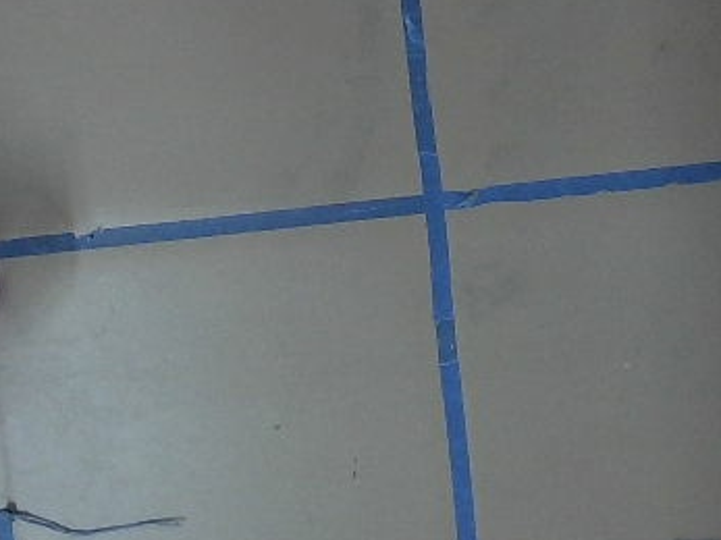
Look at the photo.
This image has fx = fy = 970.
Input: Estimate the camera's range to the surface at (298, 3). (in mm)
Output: 498 mm
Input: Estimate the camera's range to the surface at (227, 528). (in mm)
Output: 519 mm
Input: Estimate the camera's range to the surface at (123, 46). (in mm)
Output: 498 mm
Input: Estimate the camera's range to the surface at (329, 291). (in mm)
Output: 510 mm
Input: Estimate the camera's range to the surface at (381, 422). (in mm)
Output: 516 mm
